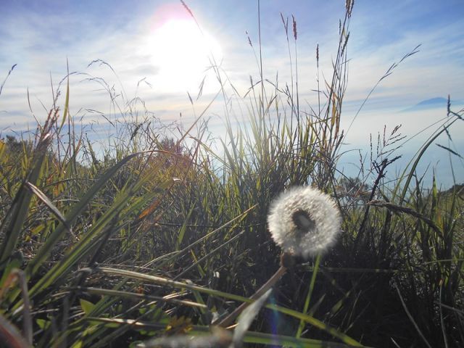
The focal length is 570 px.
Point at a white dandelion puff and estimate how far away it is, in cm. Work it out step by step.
Location: (304, 221)
Edge pixels: (270, 206), (336, 235)
Span in pixels = sqrt((336 - 270)**2 + (235 - 206)**2) = 72 px
Real span ~ 4.4 cm
Distance = focal length * real span / span in pixels = 570 * 4.4 / 72 = 34.8 cm
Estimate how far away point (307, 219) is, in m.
0.34
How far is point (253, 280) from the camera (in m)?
0.47
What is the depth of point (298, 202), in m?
0.36
